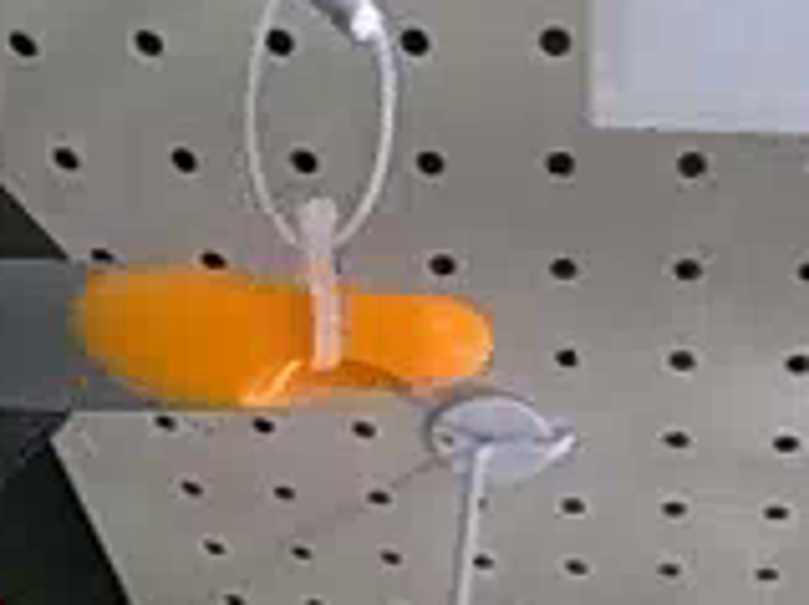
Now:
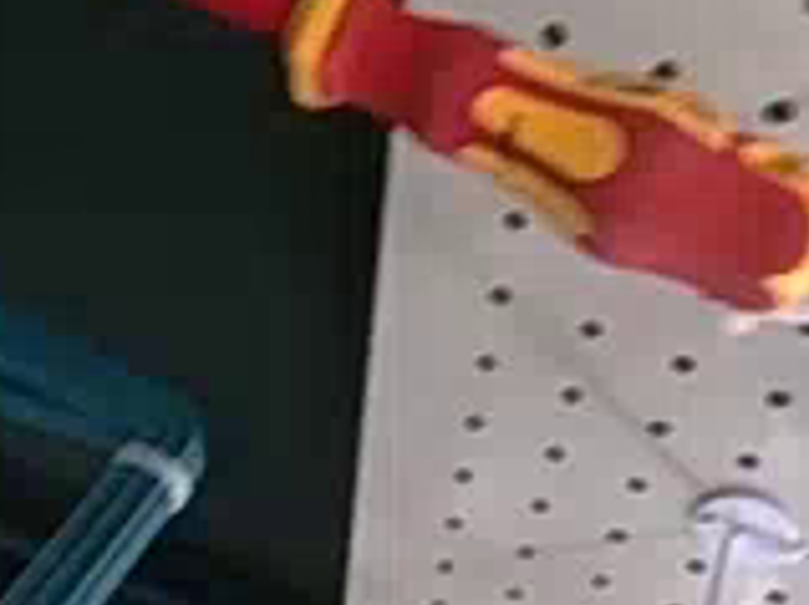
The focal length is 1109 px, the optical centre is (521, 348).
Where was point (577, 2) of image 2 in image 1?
[194, 469]
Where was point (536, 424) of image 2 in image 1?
out of view
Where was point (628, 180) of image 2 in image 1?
out of view
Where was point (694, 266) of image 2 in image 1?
out of view
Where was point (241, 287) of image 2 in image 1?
out of view
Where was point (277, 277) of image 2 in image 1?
out of view
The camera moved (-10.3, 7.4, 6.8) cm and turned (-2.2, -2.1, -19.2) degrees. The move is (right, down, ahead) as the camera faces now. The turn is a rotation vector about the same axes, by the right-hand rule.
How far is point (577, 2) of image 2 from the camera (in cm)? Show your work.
Same point in image 1: (194, 469)
Lens distortion: small
Without the rotation = (194, 469) rotated by (2.2, 2.1, 19.2) degrees = (223, 320)
Disparity in x = 223 − 577 = -354 px
Pixels from centre = 223 − 521 = -298 px
Depth = (focal length × move right − pixels from centre × move ahead) / disparity = (1109 × (-10.3) − (-298) × 6.8) / (-354) = (-11422.7 − (-2026.4)) / (-354) = -9396.3 / (-354) = 26.5 cm
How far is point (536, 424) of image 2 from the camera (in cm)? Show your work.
Same point in image 1: out of view, so can't triangulate
Depth ≈ 36.3 cm
